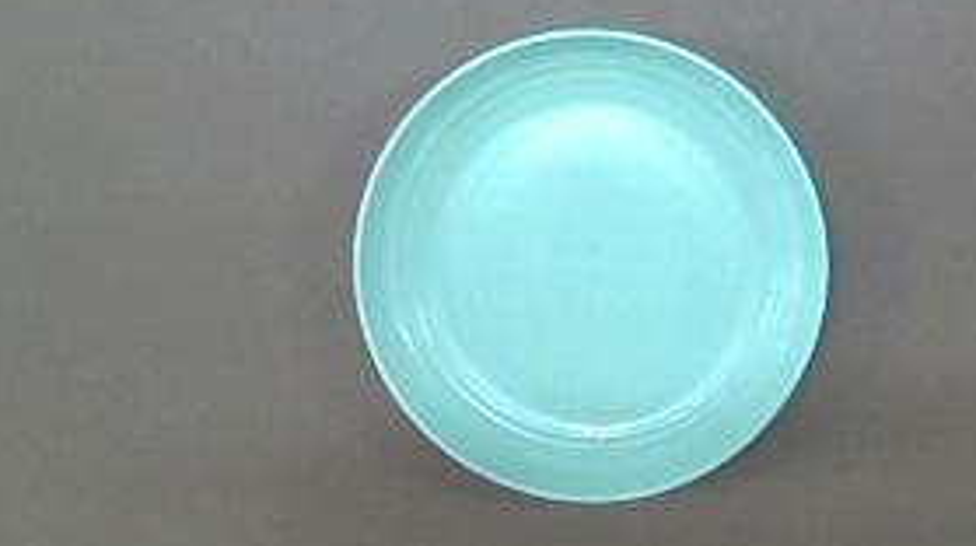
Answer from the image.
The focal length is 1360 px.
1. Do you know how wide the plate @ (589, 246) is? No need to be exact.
That'd be about 20 cm.
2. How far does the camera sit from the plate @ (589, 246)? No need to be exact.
58 cm.
